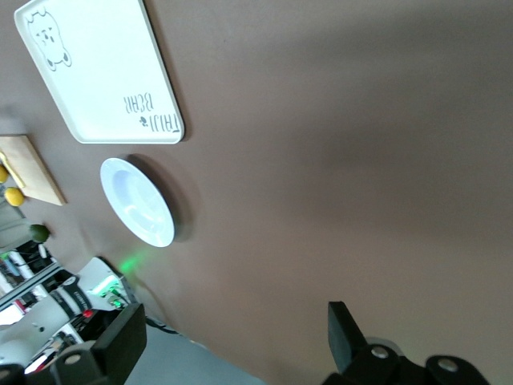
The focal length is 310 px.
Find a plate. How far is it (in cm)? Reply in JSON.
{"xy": [139, 202], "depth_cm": 70.1}
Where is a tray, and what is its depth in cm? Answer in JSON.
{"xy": [96, 69], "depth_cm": 54.9}
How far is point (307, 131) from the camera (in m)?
0.378
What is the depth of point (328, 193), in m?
0.407
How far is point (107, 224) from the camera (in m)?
0.900
